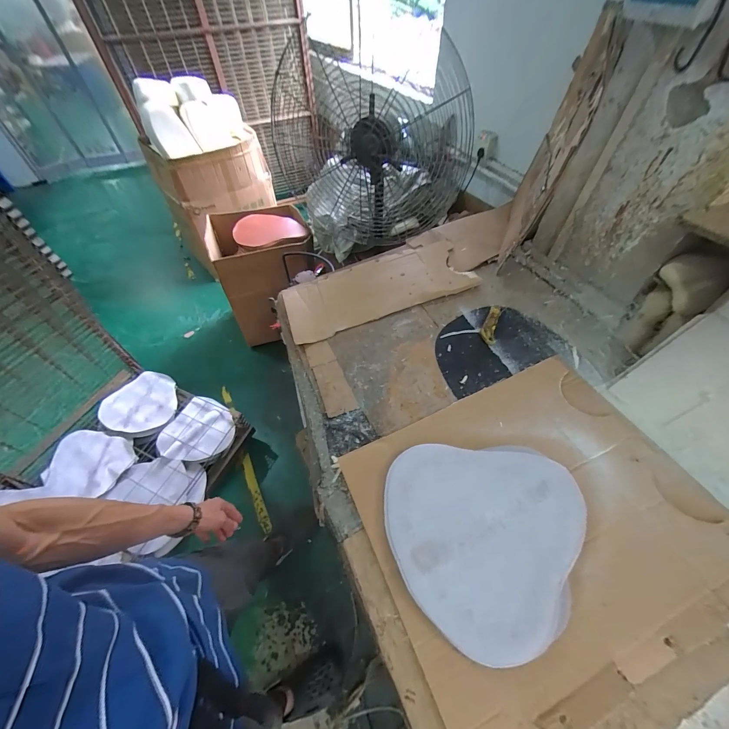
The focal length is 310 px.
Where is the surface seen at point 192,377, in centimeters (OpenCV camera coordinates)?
(-106.9, 8.2, 193.3)

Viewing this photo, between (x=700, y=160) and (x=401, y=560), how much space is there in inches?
37.87

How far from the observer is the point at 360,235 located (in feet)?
4.467

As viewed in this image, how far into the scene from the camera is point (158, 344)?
195.6cm

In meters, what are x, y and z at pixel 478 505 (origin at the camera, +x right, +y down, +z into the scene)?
(0.211, 0.261, 0.580)

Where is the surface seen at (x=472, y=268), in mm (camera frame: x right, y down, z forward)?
(357, -317, 1030)

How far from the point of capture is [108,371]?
1499mm

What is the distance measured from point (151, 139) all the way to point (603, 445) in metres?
2.580

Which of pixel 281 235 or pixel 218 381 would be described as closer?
pixel 281 235

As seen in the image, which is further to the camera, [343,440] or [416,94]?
[416,94]

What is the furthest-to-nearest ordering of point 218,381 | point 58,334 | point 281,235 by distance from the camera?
point 218,381 → point 281,235 → point 58,334

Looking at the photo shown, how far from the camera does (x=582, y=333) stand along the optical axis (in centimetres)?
87.2

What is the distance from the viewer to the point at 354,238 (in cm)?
138.1

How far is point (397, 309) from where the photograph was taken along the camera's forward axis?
93.9cm

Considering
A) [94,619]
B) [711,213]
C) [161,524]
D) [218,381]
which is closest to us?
[94,619]

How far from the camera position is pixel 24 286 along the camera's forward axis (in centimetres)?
103.3

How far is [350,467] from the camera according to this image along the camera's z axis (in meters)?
0.705

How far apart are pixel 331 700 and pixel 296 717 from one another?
108 mm

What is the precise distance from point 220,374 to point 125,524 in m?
1.538

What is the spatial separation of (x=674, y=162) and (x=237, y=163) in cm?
214.0

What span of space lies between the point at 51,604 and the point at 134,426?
136.2 centimetres

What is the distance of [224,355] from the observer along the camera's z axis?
6.281ft

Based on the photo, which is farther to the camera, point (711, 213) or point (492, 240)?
point (492, 240)
